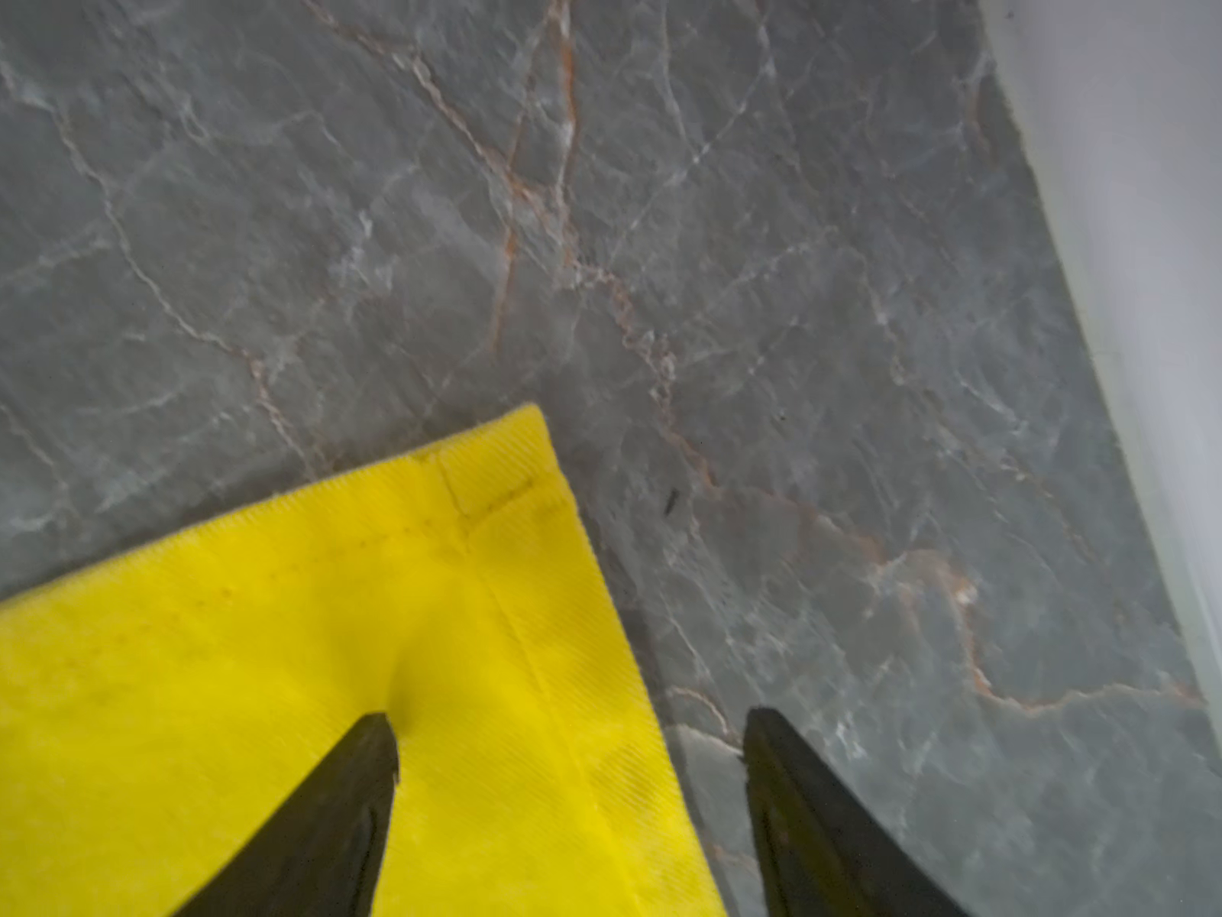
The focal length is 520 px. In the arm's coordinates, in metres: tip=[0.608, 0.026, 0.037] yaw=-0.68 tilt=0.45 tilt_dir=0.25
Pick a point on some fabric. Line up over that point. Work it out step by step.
Fabric: at (53, 762)
Going straight down, the gripper lands at: (540, 705)
Offset right in the picture ≈ -0.085 m
Offset up in the picture ≈ 0.002 m
Picture right, in the arm's axes = (cos(yaw), sin(yaw)) = (cos(-0.68), sin(-0.68)) = (0.778, -0.629)
Picture up, in the arm's axes = (-sin(yaw), cos(yaw)) = (0.629, 0.778)
Move = offset right · picture right + offset up · picture up = -0.085 · (0.778, -0.629) + 0.002 · (0.629, 0.778) = (-0.065, 0.055) m
Goal = tip + move = (0.608, 0.026) + (-0.065, 0.055) = (0.543, 0.081) m
Length of the move = √((-0.065)² + 0.055²) = 0.085 m
Lined up before moving (within 0.02 m)? 0.085 ≥ 0.02, so no
